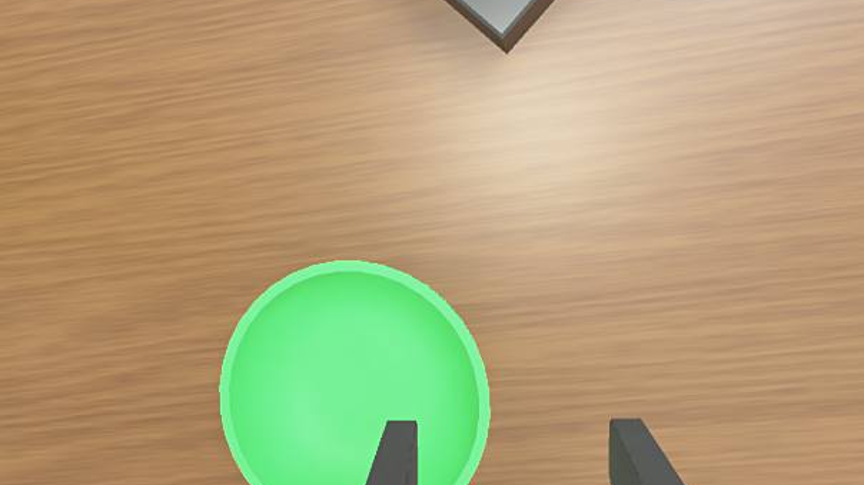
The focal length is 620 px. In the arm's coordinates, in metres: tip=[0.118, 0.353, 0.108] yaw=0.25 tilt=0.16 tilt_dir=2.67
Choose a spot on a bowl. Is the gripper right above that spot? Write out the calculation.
Bowl: at (345, 385)
Going straight down, the gripper lands at: (521, 369)
Gap right in the picture: about -0.057 m
Gap up in the picture: about -0.005 m
Picture right, in the arm's axes = (cos(yaw), sin(yaw)) = (cos(0.25), sin(0.25)) = (0.969, 0.247)
Picture up, in the arm's axes = (-sin(yaw), cos(yaw)) = (-0.247, 0.969)
Move = gap right * picture right + gap up * picture up = -0.057 * (0.969, 0.247) + (-0.005) * (-0.247, 0.969) = (-0.054, -0.019) m
Goal = tip + move = (0.118, 0.353) + (-0.054, -0.019) = (0.064, 0.334) m
Distance to move = sqrt((-0.054)^2 + (-0.019)^2) = 0.057 m
Lined up (within 0.02 m)? 0.057 >= 0.02, so no
